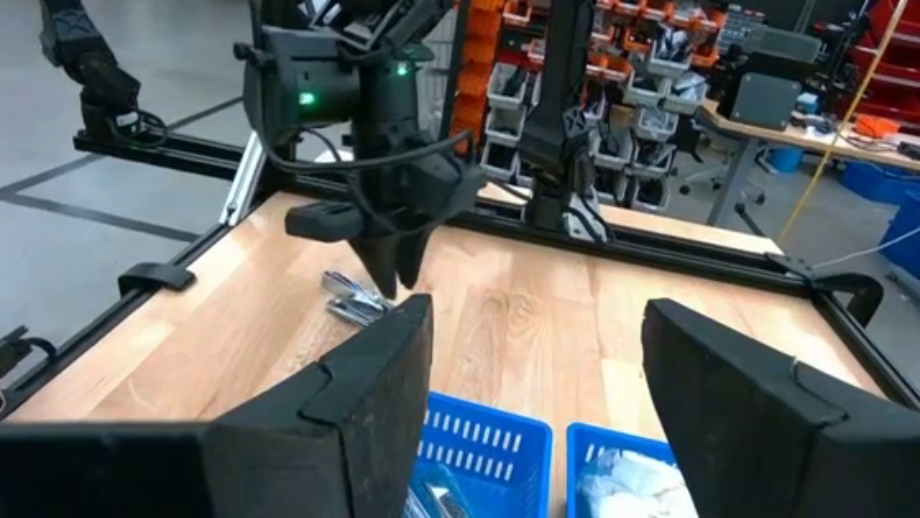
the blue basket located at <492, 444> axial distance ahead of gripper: 0.19 m
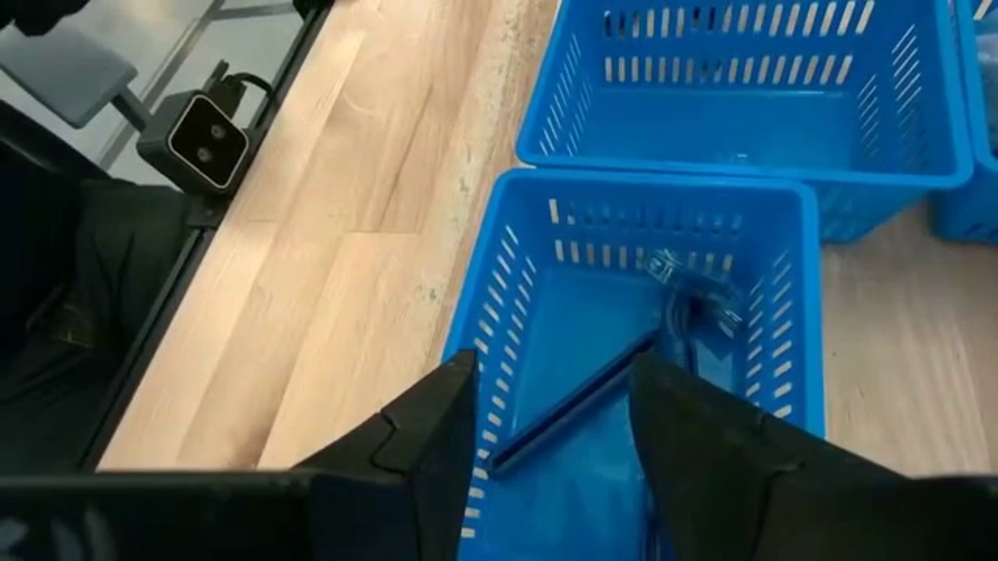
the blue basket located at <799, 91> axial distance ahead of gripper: 0.17 m
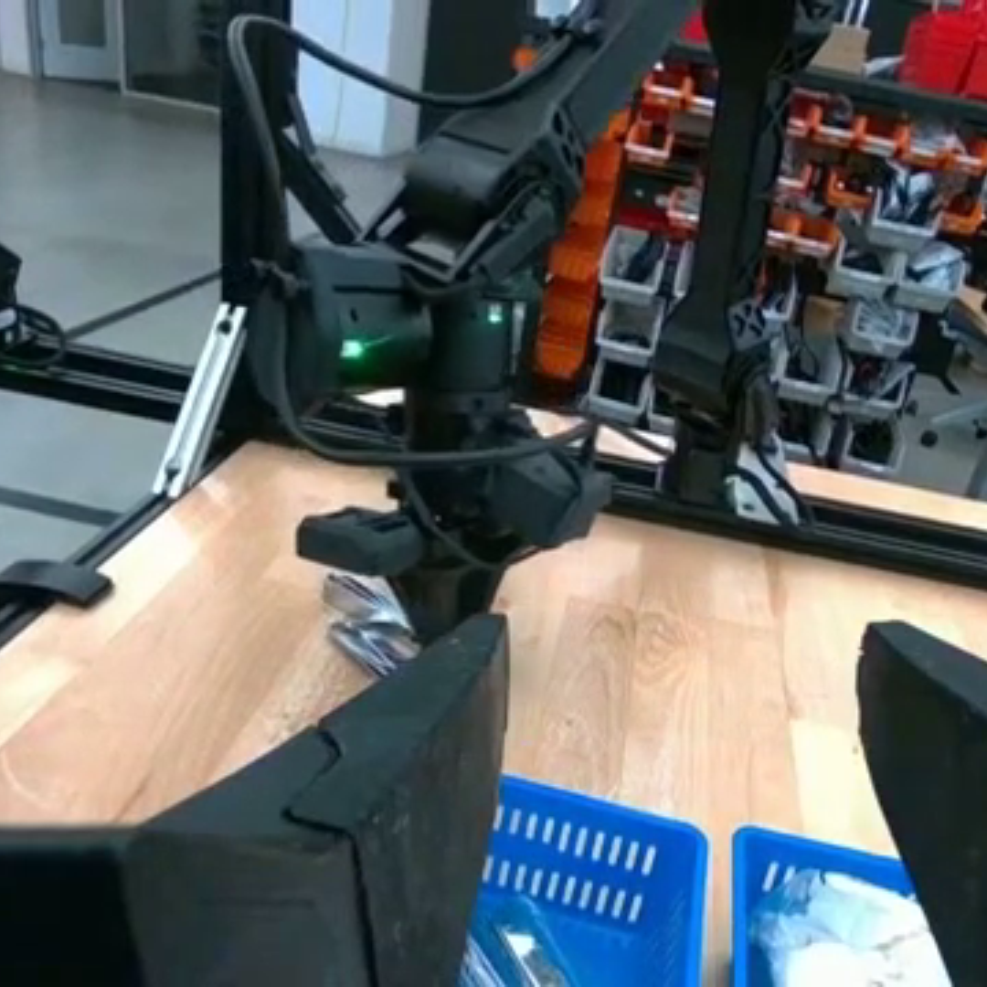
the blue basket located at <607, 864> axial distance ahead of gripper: 0.19 m
